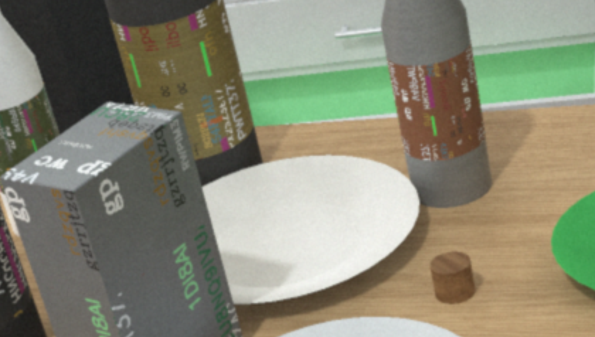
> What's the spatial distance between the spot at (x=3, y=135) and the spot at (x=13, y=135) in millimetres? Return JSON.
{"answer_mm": 8}
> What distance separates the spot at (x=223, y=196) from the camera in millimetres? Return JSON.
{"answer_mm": 1078}
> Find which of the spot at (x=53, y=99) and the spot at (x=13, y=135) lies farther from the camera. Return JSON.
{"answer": "spot at (x=53, y=99)"}
